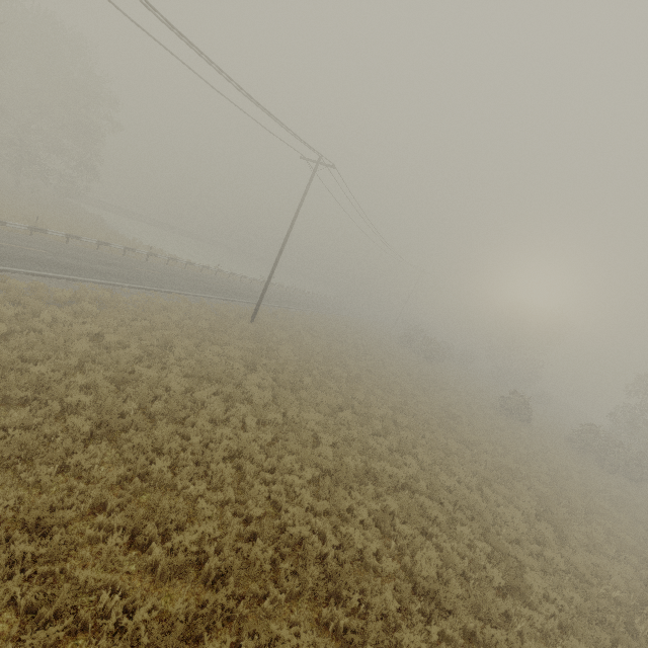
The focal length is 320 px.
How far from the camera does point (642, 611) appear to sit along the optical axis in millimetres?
9984

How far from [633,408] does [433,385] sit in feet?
59.0

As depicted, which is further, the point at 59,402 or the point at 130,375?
the point at 130,375

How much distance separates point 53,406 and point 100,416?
1.05m

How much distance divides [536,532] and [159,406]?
1463 cm

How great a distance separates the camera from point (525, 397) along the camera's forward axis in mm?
29047

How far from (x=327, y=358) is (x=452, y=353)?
1343 inches

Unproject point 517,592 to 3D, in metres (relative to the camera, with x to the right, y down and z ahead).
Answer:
(5.19, 7.19, 8.67)

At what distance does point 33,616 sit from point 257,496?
14.0 feet

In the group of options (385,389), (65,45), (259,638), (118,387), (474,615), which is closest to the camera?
(259,638)

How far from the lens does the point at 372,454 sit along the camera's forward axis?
1280 centimetres

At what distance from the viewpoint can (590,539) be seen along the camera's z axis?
13.3m

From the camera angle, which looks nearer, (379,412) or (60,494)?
(60,494)

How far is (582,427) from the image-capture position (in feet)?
94.8

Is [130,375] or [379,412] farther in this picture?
[379,412]

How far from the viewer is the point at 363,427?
1414 cm

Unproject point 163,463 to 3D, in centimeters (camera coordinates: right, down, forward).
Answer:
(-401, 348, 809)

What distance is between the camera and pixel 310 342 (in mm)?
23812

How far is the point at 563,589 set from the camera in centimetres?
938

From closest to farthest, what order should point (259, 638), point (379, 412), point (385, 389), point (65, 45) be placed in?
point (259, 638), point (379, 412), point (385, 389), point (65, 45)

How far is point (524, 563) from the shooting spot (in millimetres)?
10094
